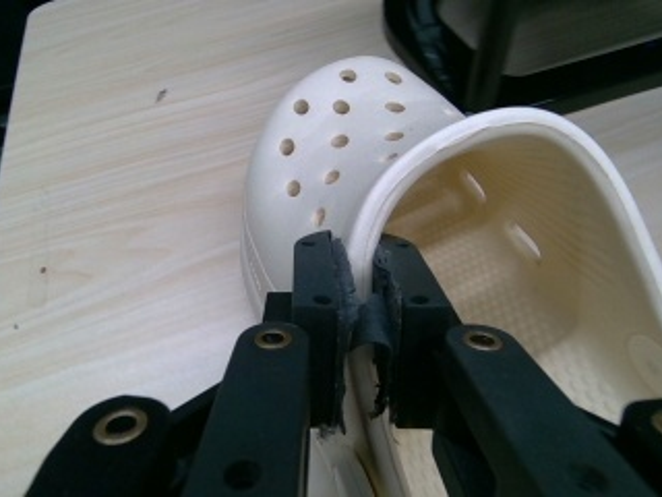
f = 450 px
Between the clog at (342, 135) and pixel (181, 235), how much farther out is the latter?
Answer:
about 6.7 cm
Between pixel (456, 334) and pixel (648, 203), how much farther out is the latter?
Answer:
about 15.2 cm
Between pixel (425, 406) and pixel (176, 317), how much farther out is the latter?
Answer:
about 12.7 cm
Between pixel (162, 272) and pixel (334, 27), how much farther out is the latter?
Answer:
about 12.7 cm
Using depth, how far is pixel (176, 317) from the clog at (342, 135)?
Answer:
about 11.3 cm
